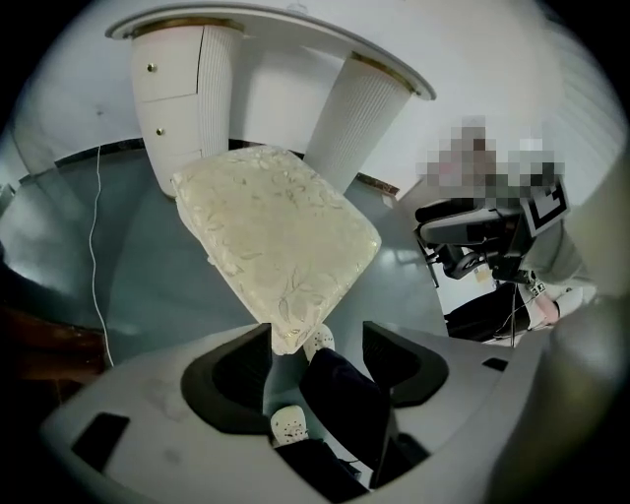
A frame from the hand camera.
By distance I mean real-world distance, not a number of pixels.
[request] How far would I have to move to get from the spot at pixel column 197, row 315 to the spot at pixel column 205, row 299 in a straight line?
[reply] 0.061 m
[request] How far away does the spot at pixel column 382, row 295 sit from the point where this was shot?
[reply] 0.720 m
[request] Find the distance between the spot at pixel column 447, row 284 and the camera.
[reply] 1.345 m
[request] Tell me if the spot at pixel column 205, row 145 is beyond 0.2 m from the camera. Write 1 for yes and 0 for no.
[reply] 1
